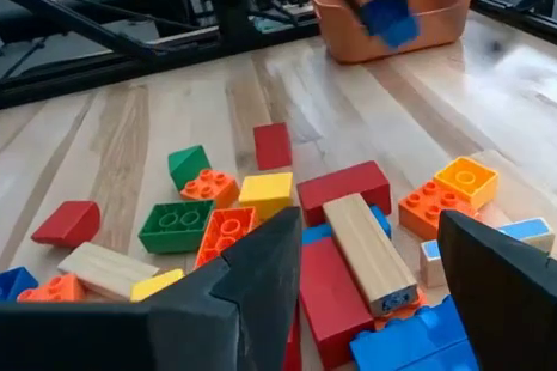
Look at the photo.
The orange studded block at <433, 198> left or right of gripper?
right
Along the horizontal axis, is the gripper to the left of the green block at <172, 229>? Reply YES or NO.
NO
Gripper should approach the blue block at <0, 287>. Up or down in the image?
down
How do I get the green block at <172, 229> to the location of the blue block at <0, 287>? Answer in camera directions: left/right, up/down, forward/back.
left 9.9 centimetres, down 3.3 centimetres, back 2.6 centimetres
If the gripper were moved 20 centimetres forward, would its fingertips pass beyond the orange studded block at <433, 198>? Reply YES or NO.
YES
